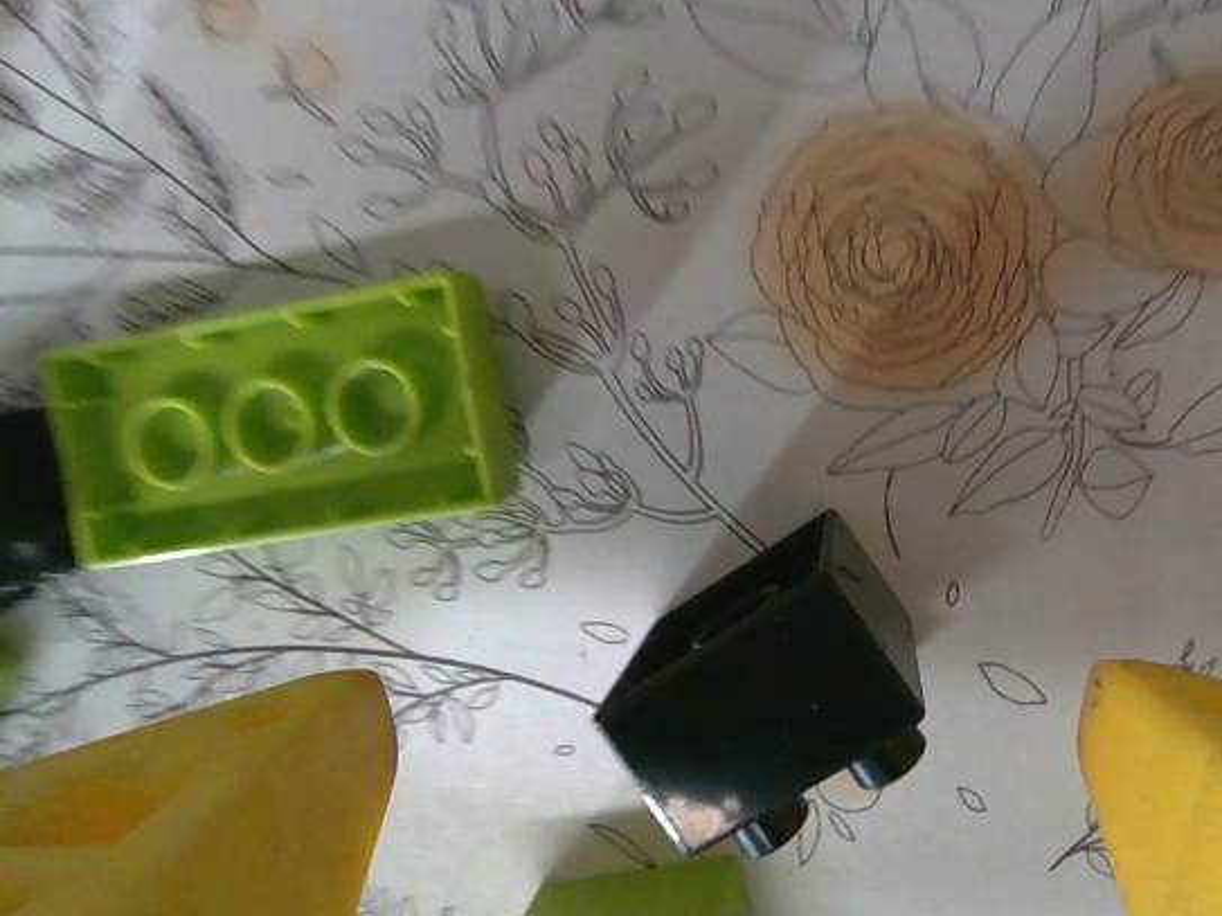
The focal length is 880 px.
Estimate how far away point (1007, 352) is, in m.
0.117
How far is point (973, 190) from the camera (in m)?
0.117
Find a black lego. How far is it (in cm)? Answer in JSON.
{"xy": [777, 680], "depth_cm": 9.3}
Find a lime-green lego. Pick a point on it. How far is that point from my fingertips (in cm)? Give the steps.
Where the fingertips would meet: pixel (737, 709), depth ≈ 9.3 cm
Lime-green lego: pixel (282, 424), depth ≈ 12.4 cm
Forward = object depth - fingertip depth = 12.4 - 9.3 = 3.1 cm
Right of the fingertips ≈ -6.4 cm
Down from the fingertips ≈ -2.9 cm
Straight-line distance = √(forward² + right² + down²) = √(3.1² + (-6.4)² + (-2.9)²) = 7.7 cm
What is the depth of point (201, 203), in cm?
13.3
